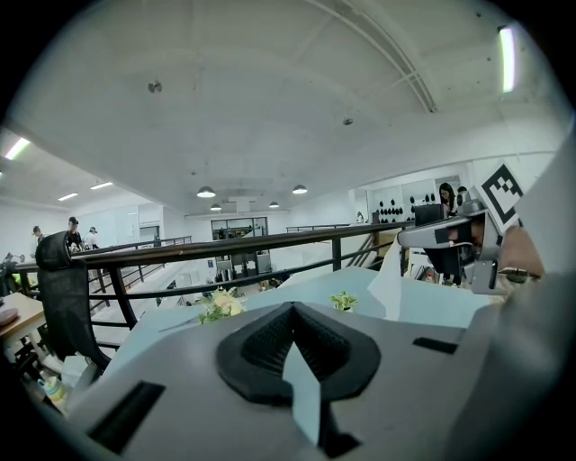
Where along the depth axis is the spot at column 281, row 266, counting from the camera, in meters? 7.281 meters or so.
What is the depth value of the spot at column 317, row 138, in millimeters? Looks like 3316 millimeters.
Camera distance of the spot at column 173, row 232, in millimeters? That's 4377 millimeters.
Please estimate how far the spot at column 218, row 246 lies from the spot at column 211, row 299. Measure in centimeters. Roughly 27.4 centimeters.
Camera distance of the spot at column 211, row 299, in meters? 0.407 meters, roughly.
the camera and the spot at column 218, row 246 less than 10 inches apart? no
